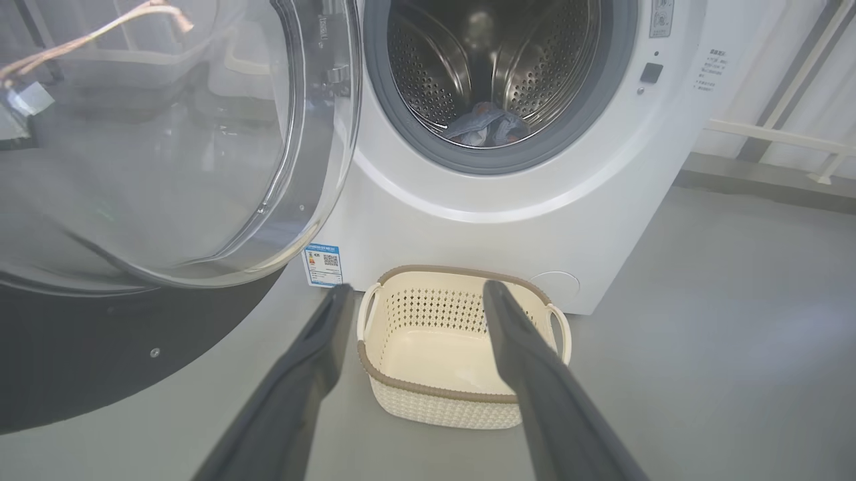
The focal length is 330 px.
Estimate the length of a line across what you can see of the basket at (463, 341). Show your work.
Real size ~ 22.9 cm
Endpoints: (454, 427), (471, 269)
Size in the image = sqrt((471 - 454)**2 + (427 - 269)**2) = 159 px
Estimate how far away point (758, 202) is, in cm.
119.4
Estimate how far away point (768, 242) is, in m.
0.96
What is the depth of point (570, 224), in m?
0.51
